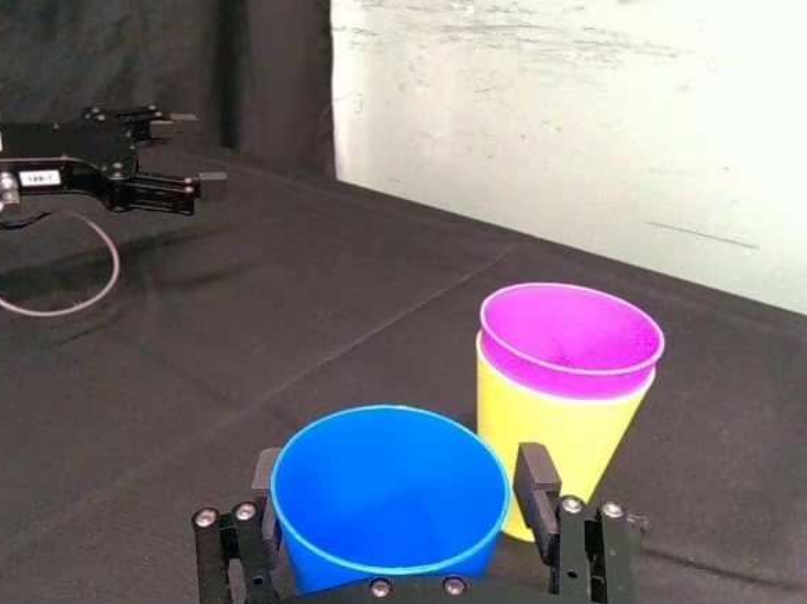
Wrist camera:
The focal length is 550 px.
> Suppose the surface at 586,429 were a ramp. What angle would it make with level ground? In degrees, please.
82
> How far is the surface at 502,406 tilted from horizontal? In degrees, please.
83
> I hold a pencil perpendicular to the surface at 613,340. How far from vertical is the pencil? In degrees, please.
81
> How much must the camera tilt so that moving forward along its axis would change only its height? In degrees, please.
62
